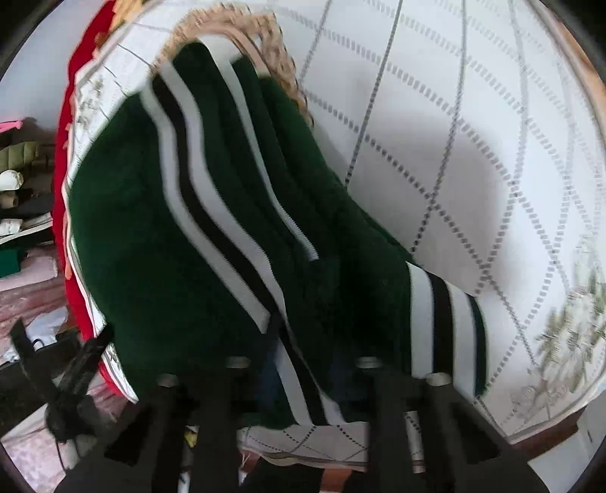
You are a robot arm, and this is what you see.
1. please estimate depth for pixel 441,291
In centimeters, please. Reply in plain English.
10.3cm.
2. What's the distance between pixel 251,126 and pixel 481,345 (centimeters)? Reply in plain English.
Best guess: 17.2cm.
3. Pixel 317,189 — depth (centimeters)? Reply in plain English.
I'd say 11.6cm.
